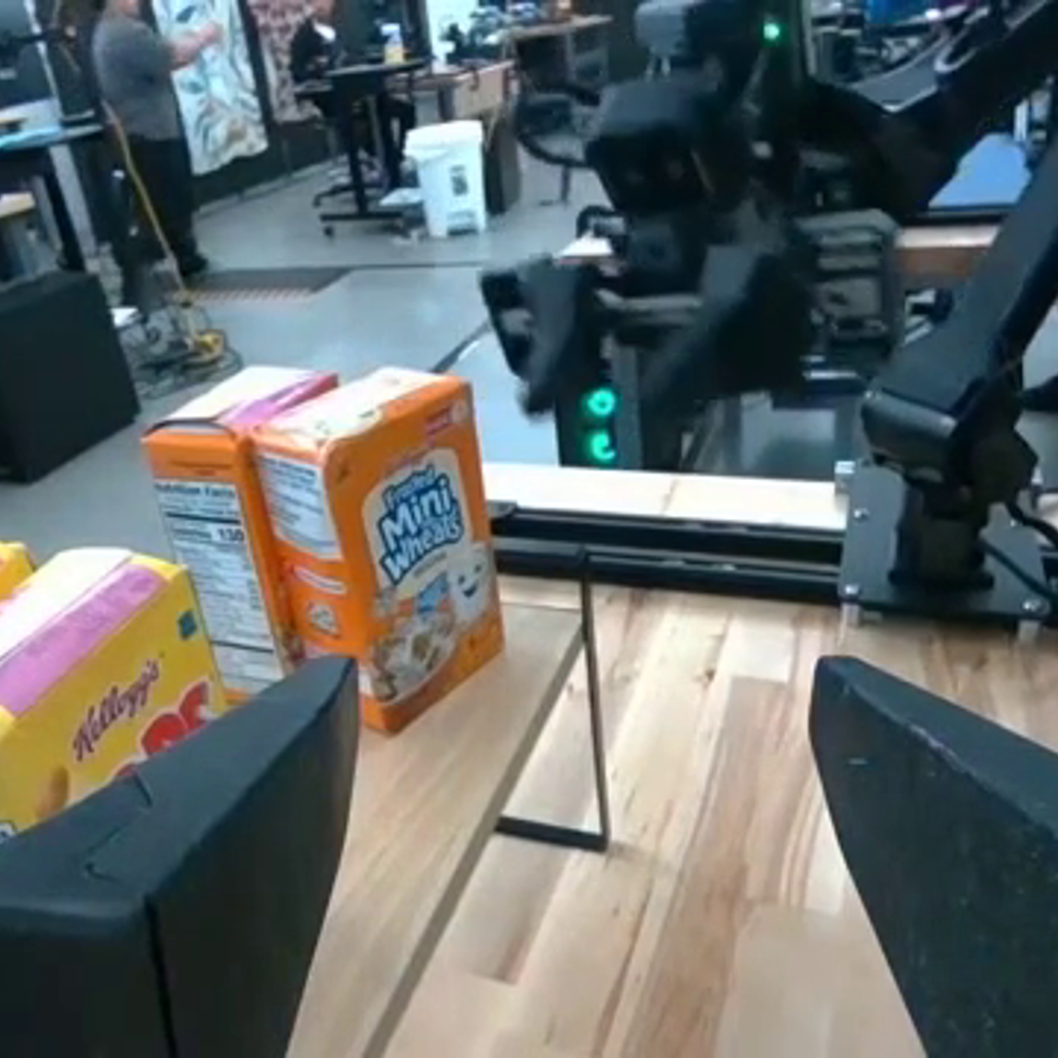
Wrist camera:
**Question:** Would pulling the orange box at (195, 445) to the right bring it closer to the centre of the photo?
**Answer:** yes

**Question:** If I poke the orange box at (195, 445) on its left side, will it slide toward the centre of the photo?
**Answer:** yes

